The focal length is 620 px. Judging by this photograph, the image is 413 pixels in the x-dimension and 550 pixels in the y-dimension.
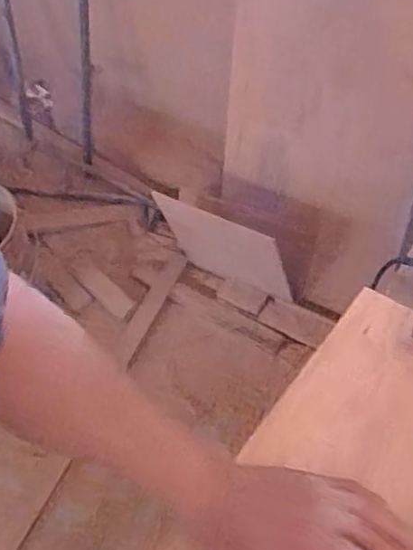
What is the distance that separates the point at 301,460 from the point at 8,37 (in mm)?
2011

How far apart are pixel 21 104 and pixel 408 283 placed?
1809 mm

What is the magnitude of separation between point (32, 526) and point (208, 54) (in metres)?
1.262

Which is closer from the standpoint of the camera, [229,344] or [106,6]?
[229,344]

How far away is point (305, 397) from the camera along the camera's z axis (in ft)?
1.910

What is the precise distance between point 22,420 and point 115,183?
61.87 inches

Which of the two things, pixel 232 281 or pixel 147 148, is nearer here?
pixel 232 281

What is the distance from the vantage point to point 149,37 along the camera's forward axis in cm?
181.4

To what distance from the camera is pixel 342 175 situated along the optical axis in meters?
1.443

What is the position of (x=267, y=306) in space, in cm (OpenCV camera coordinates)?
(15.6, 7.9, 159.9)

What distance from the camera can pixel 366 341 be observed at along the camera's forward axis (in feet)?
2.024

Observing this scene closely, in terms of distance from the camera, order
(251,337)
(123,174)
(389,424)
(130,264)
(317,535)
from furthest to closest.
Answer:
(123,174) > (130,264) > (251,337) > (389,424) > (317,535)

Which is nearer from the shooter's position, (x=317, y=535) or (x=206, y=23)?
(x=317, y=535)

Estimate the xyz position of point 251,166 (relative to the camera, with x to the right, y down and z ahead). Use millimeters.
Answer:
(114, -272, 1554)

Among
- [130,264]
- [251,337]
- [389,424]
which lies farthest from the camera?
[130,264]

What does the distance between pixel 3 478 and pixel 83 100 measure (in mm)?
1190

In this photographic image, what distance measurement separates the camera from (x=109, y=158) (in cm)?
198.9

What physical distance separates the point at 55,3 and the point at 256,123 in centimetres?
85.3

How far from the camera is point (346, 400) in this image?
1.899 ft

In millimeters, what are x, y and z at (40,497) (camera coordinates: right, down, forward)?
(-355, 476, 1372)

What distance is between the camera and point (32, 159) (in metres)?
2.074

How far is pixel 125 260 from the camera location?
5.881ft

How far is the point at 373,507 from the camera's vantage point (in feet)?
1.582
